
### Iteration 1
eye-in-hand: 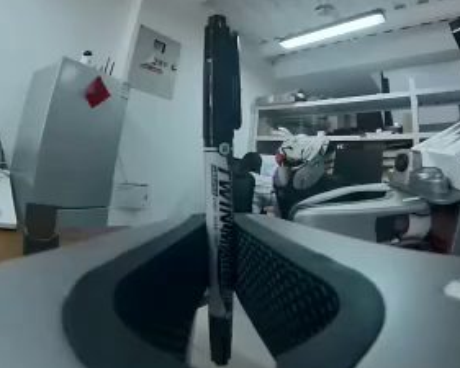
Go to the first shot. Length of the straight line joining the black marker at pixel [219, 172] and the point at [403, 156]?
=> I get 20 cm.

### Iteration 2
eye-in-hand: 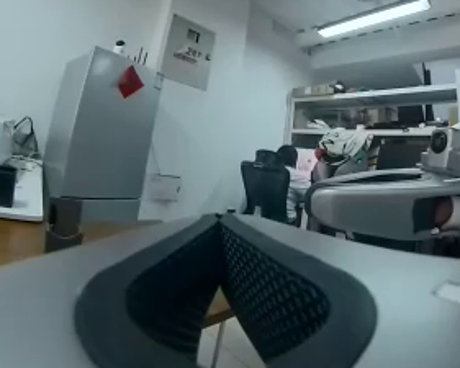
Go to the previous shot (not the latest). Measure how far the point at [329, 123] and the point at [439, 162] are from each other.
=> Just about 310 cm.
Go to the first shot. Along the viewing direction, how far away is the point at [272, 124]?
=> It's about 343 cm away.
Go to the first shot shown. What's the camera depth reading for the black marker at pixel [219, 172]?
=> The black marker at pixel [219, 172] sits about 10 cm away.
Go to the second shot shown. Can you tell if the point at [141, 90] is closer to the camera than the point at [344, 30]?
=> yes
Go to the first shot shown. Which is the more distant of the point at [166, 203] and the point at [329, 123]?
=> Looks like the point at [329, 123].
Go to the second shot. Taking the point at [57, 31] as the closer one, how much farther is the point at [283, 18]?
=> Just about 143 cm.
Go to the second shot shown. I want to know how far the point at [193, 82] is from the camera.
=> Roughly 202 cm.
